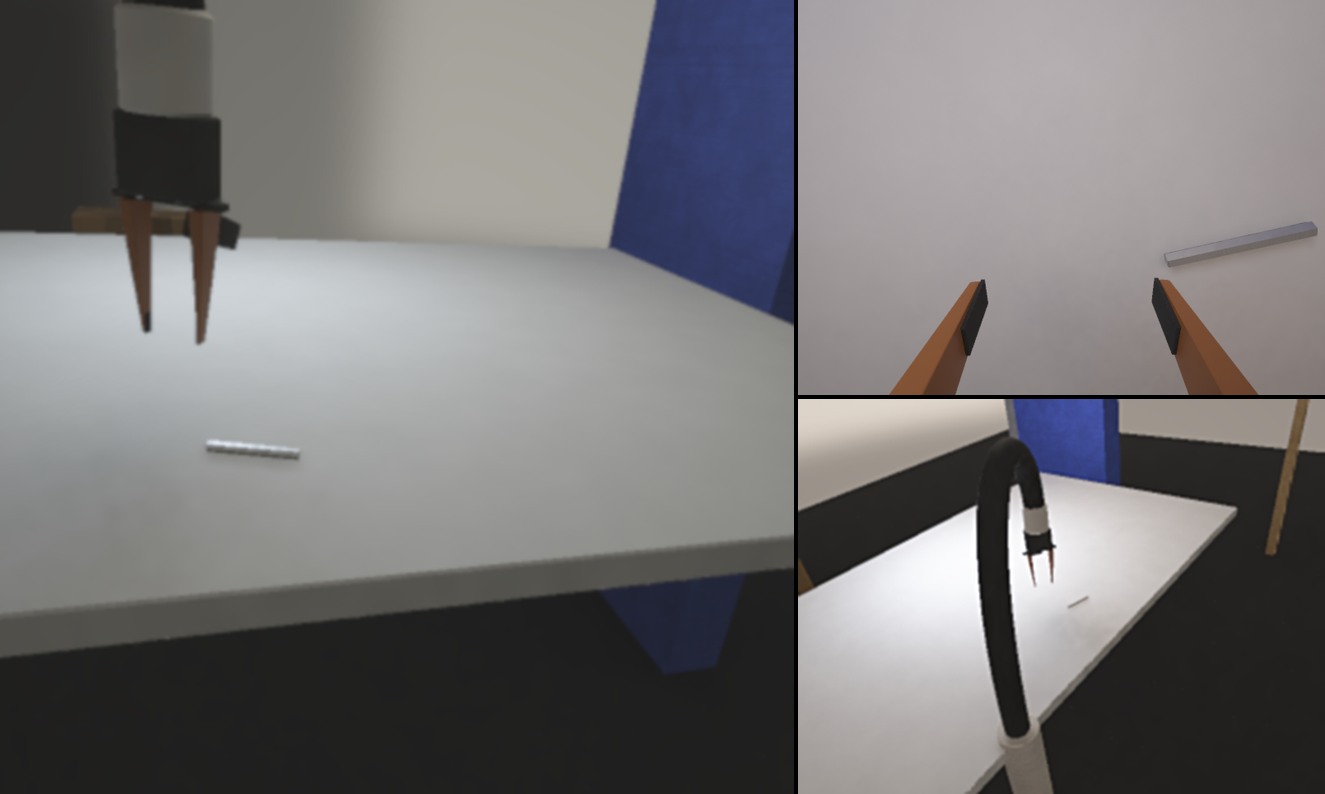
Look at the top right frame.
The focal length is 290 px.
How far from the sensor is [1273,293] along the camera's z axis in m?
0.17

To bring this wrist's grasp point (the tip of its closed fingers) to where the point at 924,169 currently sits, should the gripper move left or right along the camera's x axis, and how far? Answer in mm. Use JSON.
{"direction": "left", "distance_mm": 72}

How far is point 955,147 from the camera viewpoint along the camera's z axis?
143 mm

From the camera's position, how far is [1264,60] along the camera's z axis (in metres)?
0.12

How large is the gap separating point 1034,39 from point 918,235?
0.12 meters

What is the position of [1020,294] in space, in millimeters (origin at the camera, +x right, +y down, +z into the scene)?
(-25, 59, 174)

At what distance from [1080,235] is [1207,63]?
100 millimetres

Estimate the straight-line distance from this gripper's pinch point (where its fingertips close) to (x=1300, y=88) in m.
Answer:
0.14

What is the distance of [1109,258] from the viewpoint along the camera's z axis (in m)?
0.16

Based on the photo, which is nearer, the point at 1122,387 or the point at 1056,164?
the point at 1056,164

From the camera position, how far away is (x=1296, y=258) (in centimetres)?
15.8

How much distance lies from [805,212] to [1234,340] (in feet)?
0.86

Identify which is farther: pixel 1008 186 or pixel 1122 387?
pixel 1122 387

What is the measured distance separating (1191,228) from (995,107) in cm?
11.7

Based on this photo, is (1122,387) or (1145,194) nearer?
(1145,194)

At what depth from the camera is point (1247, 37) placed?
121mm

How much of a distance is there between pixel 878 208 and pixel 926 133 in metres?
0.05

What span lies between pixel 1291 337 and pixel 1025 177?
0.19m

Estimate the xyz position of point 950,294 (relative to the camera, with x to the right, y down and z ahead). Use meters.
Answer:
(-0.067, 0.059, 0.176)

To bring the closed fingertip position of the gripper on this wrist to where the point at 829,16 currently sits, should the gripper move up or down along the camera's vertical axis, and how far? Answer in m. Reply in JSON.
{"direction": "up", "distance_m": 0.103}

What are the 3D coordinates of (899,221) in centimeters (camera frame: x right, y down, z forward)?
(-8.9, 1.3, 15.9)

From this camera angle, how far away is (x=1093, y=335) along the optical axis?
184 millimetres

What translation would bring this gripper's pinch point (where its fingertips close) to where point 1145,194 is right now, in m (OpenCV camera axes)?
(0.041, -0.027, 0.068)

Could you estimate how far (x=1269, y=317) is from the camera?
174 millimetres

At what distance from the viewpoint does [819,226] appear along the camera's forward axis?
0.16m
